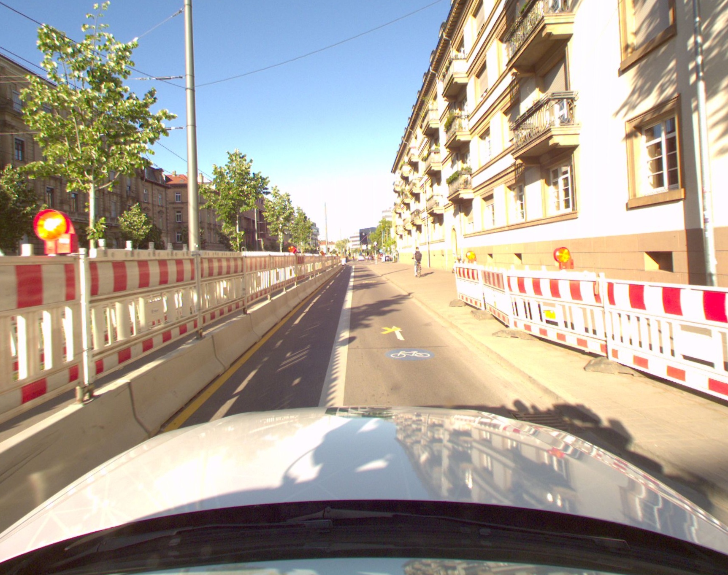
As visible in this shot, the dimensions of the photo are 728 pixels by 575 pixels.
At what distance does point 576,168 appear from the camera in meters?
11.8

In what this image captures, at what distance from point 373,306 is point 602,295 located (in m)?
7.09

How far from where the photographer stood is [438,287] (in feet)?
51.7

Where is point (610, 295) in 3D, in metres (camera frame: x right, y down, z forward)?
(2.79, 0.08, 4.75)

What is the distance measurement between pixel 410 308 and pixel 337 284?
33.1 ft

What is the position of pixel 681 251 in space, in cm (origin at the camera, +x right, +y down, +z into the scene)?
(629, -72, 825)

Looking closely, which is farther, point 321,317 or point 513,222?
point 513,222

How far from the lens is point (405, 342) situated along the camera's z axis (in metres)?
6.90

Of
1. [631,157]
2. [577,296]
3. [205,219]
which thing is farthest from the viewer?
[205,219]

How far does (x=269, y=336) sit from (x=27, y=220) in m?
16.6

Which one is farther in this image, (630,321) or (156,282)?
(630,321)

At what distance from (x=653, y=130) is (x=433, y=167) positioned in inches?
833

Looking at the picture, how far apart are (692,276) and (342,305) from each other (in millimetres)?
8020

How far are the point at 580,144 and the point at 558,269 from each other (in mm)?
3934

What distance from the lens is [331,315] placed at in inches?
395

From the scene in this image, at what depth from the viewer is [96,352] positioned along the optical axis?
10.1 feet

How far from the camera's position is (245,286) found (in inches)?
289

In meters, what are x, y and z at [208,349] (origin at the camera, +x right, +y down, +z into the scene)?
(-1.98, 0.77, 5.25)

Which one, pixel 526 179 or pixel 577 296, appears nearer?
pixel 577 296

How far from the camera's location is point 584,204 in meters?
11.6

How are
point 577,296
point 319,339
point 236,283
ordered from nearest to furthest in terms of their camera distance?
1. point 577,296
2. point 236,283
3. point 319,339

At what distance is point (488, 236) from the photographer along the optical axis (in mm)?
20239

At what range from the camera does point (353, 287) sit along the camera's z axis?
18.9m
